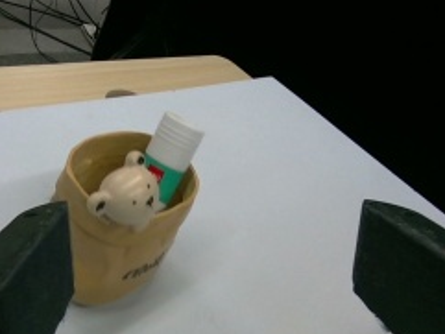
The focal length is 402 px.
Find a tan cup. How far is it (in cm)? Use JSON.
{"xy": [124, 224], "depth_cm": 18.8}
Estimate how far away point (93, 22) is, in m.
1.95
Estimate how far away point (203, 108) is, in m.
0.46
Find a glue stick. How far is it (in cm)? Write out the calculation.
Position in the image: (166, 156)
Opposite edges: (146, 148), (187, 169)
Apparent size = sqrt((187 - 146)**2 + (169 - 148)**2) = 46 px
Real size ~ 2.5 cm
Distance = focal length * real size / apparent size = 402 * 2.5 / 46 = 21.8 cm
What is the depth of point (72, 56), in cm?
174.3
